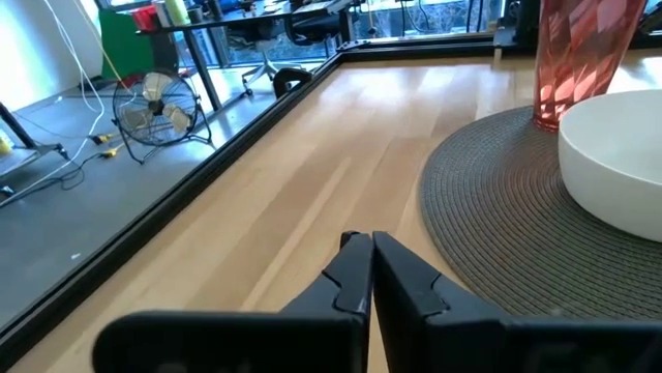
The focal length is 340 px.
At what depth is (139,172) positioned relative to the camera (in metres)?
2.22

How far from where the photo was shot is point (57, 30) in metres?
3.67

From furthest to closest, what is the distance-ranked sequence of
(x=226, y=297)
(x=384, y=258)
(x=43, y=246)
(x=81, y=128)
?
(x=81, y=128)
(x=43, y=246)
(x=226, y=297)
(x=384, y=258)

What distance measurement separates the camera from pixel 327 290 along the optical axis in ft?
0.22

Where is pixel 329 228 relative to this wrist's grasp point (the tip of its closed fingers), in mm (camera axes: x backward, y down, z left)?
(-205, 17, 15)

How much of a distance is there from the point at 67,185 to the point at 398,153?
2.61m

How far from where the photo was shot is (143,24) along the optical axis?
2.29 metres

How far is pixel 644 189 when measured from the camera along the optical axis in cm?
21.1

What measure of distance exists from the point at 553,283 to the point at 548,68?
239 millimetres

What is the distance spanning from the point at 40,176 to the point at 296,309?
121.52 inches

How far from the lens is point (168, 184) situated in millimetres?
2034

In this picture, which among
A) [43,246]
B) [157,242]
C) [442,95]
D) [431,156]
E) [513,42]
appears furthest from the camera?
[43,246]

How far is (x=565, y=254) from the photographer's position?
247 mm

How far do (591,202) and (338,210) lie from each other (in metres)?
0.21

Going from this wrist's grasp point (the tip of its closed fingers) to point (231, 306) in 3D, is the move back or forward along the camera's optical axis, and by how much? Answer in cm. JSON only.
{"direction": "forward", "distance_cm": 15.5}

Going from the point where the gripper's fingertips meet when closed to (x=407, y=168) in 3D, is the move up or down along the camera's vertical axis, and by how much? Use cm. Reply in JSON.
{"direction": "up", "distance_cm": 4.3}

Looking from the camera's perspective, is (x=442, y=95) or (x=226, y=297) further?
(x=442, y=95)

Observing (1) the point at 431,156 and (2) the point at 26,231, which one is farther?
(2) the point at 26,231

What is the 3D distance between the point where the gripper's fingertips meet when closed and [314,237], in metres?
0.20

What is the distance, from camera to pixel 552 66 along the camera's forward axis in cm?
34.6

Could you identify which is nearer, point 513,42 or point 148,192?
point 513,42

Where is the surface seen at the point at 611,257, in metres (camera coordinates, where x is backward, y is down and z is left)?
(-0.238, 0.048, -0.199)

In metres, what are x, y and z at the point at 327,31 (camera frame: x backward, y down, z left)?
(-2.374, -1.123, 0.049)

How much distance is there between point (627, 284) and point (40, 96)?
16.130 ft

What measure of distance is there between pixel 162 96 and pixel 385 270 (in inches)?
110.31

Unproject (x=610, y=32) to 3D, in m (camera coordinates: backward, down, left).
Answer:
(-0.306, -0.145, -0.255)

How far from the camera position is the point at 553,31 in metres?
0.33
